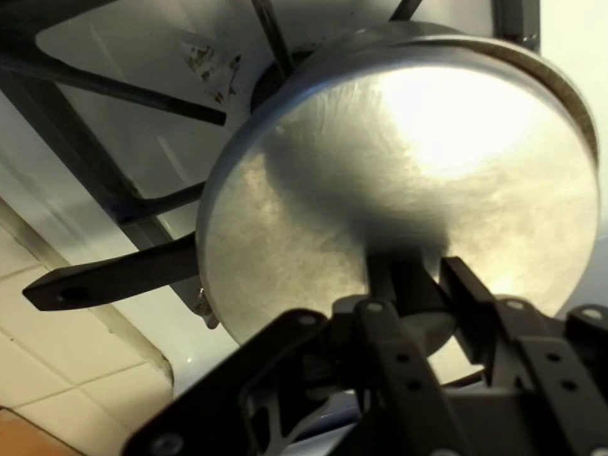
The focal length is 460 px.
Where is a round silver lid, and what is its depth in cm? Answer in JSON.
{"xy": [417, 151], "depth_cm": 14.9}
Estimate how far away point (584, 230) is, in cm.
17.3
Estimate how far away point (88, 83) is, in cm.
20.4
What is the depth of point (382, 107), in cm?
14.1
